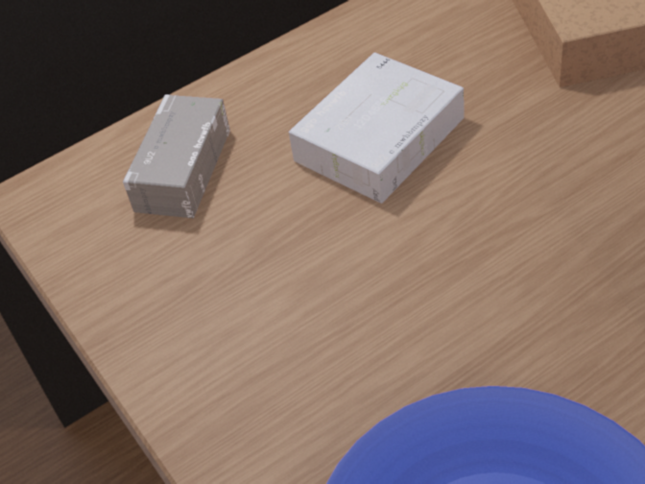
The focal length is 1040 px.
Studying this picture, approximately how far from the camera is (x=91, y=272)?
2.010 ft

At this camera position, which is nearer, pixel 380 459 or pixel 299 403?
pixel 380 459

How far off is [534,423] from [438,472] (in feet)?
0.169

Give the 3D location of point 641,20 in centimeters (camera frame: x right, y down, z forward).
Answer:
(19.8, -13.7, 65.1)

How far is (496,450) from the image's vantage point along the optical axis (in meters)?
0.497

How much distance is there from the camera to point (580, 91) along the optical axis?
66.9 centimetres

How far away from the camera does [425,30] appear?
0.728 meters

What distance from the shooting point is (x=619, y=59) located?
66.5 cm

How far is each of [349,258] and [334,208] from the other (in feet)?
0.135

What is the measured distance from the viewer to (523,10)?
2.348ft

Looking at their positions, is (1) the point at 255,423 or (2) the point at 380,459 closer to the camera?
(2) the point at 380,459

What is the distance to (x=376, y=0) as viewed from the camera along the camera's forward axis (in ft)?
2.486

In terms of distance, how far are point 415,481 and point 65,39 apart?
2.020 feet

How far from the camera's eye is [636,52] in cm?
66.3

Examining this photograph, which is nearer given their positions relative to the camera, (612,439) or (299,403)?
(612,439)

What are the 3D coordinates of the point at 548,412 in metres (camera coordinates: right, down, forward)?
(0.107, 0.081, 0.496)

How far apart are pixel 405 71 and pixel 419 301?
0.166 metres

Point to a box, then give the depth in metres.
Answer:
(377,126), 0.630 metres
